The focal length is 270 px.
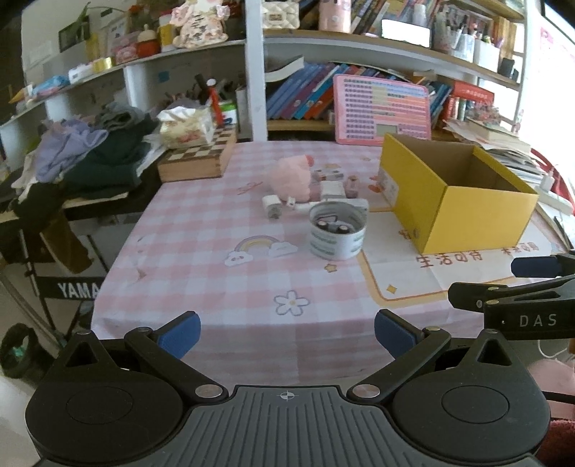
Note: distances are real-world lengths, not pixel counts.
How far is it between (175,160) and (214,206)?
0.176 meters

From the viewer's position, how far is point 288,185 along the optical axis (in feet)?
1.430

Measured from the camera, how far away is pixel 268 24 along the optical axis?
52.1cm

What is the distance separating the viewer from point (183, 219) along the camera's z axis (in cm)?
43.7

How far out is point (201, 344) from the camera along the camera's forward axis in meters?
0.298

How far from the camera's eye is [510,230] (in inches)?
13.63

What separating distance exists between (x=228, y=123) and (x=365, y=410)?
2.700 ft

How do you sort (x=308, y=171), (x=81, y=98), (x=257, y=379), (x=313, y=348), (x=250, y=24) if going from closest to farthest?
(x=313, y=348) < (x=257, y=379) < (x=308, y=171) < (x=250, y=24) < (x=81, y=98)

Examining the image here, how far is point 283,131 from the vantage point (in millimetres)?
775

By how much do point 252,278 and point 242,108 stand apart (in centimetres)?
61.0

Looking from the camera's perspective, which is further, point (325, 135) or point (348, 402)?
point (325, 135)

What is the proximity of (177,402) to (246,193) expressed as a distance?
0.472m

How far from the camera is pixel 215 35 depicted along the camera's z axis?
517 millimetres

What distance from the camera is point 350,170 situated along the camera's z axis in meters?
0.580

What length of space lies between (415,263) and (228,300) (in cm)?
25.7

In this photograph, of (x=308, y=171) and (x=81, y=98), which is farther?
(x=81, y=98)

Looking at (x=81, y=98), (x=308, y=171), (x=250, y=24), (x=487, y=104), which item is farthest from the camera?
(x=81, y=98)

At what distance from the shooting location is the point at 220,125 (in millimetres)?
709

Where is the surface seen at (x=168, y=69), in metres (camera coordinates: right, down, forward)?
(-0.458, -0.680, 0.783)

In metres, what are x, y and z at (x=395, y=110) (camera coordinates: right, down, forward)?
(0.321, -0.413, 0.685)

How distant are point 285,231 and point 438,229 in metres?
0.227

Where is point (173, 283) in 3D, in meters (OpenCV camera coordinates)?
(-0.150, 0.047, 0.327)

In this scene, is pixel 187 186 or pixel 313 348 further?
pixel 187 186
